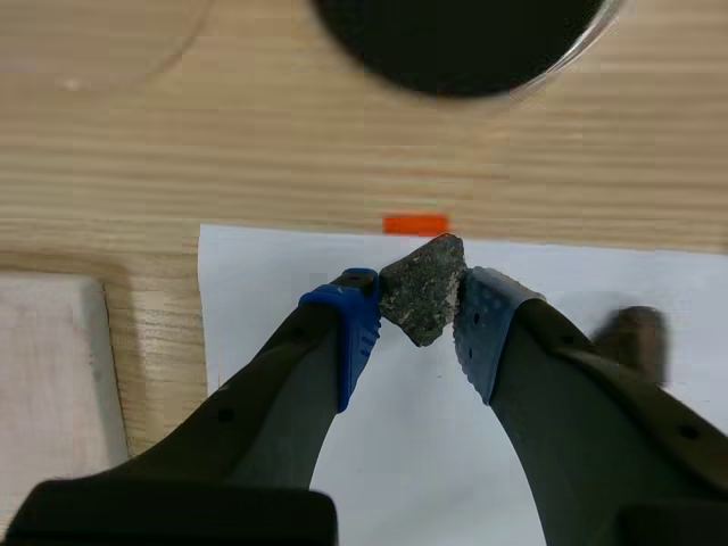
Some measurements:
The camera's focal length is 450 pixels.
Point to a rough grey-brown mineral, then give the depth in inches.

(422,290), 5 in

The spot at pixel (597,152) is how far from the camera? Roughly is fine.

around 5 in

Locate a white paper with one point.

(374,456)

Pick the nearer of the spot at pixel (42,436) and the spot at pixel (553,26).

the spot at pixel (553,26)

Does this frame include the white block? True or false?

true

